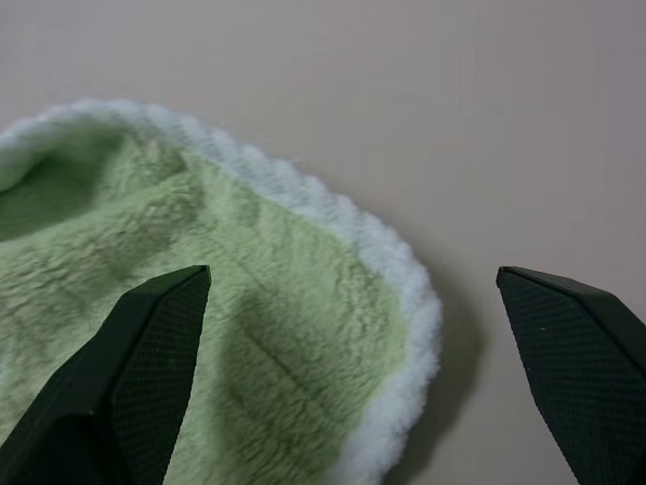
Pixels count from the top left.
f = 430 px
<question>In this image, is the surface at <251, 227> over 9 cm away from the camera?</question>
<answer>Yes</answer>
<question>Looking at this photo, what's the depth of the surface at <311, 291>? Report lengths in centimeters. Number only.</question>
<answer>10.2</answer>
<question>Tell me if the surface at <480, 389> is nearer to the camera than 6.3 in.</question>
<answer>Yes</answer>
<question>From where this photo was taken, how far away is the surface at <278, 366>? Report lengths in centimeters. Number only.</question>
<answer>9.7</answer>
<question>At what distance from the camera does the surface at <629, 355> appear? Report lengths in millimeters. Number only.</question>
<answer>62</answer>
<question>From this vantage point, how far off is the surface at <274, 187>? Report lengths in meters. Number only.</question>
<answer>0.108</answer>
